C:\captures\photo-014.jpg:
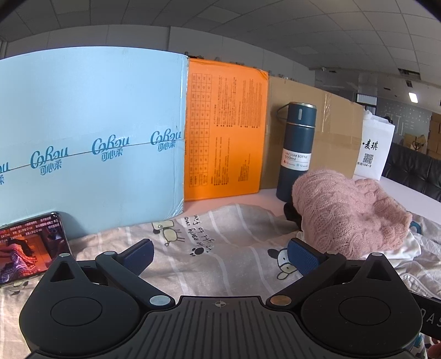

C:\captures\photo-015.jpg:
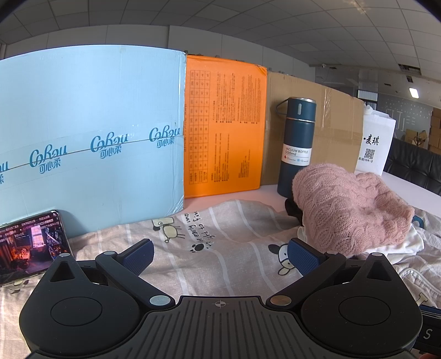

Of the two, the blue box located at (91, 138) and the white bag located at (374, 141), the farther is the white bag.
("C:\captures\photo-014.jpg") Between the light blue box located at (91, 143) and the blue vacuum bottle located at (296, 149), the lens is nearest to the light blue box.
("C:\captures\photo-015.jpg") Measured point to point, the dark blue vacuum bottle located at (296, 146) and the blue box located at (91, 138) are three hundred seventy-one millimetres apart.
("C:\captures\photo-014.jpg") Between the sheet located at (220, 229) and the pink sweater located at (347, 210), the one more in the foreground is the pink sweater.
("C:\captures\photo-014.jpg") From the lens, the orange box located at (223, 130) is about three hundred ninety-five millimetres away.
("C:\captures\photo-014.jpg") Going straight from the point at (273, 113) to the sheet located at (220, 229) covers two hundred eighty-two millimetres.
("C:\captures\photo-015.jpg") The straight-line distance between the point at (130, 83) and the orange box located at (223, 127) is two hundred eight millimetres.
